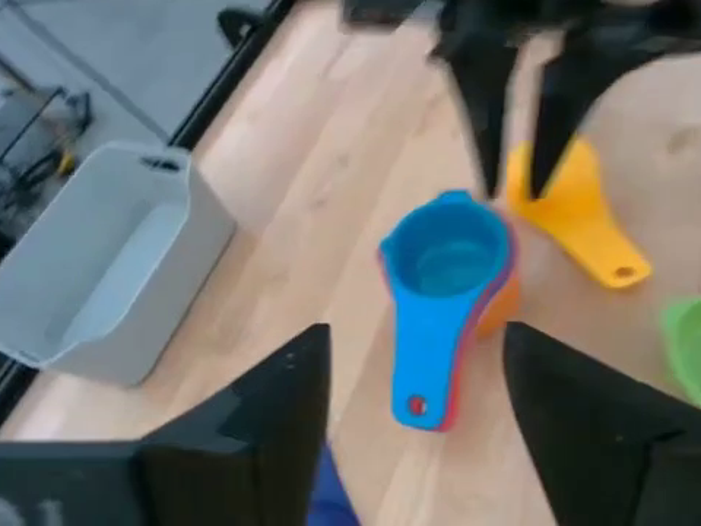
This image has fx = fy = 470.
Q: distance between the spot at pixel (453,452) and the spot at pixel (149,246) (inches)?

That's roughly 13.7 inches.

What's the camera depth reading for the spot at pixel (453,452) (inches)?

That's 10.8 inches.

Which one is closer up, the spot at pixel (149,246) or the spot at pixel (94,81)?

Closer: the spot at pixel (149,246)

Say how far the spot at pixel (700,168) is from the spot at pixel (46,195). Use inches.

Straight line: 107.4 inches.

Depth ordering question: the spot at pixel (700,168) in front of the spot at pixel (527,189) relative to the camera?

No

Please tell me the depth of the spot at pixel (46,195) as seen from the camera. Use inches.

Around 94.1 inches.

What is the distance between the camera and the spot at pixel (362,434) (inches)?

11.8 inches, roughly.

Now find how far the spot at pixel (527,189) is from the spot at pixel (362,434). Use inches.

About 7.1 inches, straight-line.

